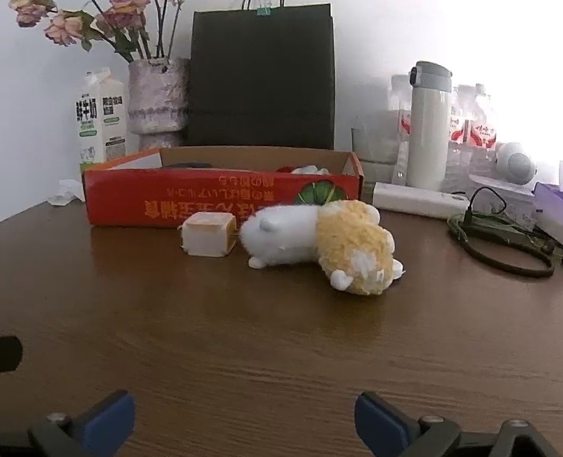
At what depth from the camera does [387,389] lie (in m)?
0.200

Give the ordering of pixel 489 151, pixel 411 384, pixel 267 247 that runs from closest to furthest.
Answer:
1. pixel 411 384
2. pixel 267 247
3. pixel 489 151

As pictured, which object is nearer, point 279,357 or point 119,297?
point 279,357

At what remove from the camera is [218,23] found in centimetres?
63.3

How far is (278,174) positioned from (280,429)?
10.93 inches

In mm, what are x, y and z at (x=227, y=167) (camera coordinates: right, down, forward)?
(-87, -102, 638)

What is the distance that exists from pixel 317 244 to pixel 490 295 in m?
0.167

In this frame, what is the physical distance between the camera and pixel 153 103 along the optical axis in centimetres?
68.1

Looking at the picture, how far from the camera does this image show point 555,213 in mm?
497

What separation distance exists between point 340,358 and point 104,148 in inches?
24.32

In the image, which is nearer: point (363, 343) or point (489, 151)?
point (363, 343)

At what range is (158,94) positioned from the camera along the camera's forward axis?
26.68 inches

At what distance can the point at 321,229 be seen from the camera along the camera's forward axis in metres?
0.320

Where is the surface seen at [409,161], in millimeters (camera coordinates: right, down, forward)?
(208, -115, 615)

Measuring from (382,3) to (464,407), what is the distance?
717 millimetres

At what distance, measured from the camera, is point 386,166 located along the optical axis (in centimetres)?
65.1

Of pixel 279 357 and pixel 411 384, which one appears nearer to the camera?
pixel 411 384

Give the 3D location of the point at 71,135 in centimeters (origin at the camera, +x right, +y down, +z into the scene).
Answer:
(-52.2, -26.0, 87.9)

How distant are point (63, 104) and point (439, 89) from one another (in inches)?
33.55

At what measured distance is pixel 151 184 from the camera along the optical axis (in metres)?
0.426

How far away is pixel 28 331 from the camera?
0.235 metres

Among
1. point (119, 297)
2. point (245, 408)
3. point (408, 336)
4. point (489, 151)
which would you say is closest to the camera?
point (245, 408)

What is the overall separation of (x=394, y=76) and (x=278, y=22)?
239mm
